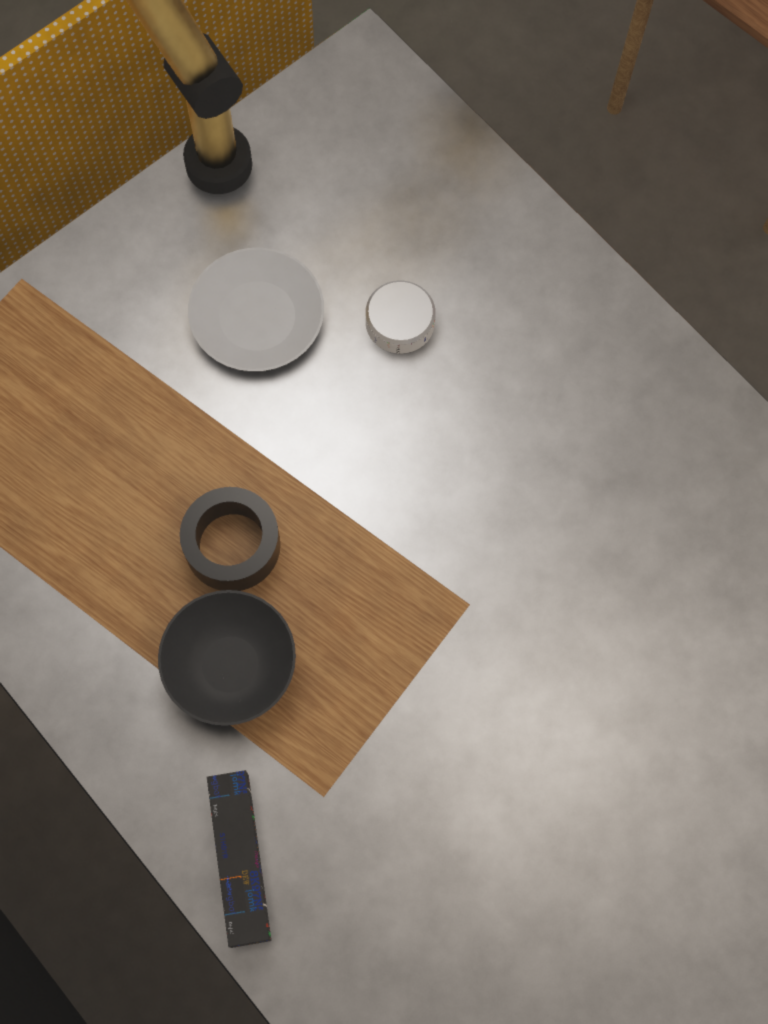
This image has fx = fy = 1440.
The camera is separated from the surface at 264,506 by 1.6 meters.
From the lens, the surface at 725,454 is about 1.7 meters away.
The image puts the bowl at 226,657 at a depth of 1.6 meters.
